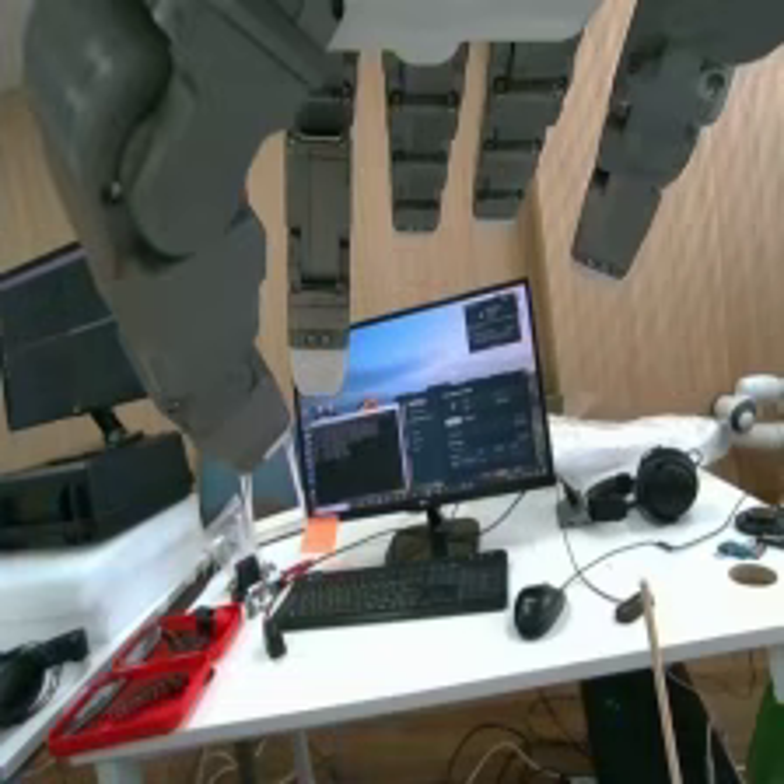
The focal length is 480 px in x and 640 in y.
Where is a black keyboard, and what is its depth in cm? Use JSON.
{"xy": [477, 582], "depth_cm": 84.9}
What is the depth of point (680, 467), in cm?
90.4
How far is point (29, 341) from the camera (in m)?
1.253
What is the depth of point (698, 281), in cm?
239.5
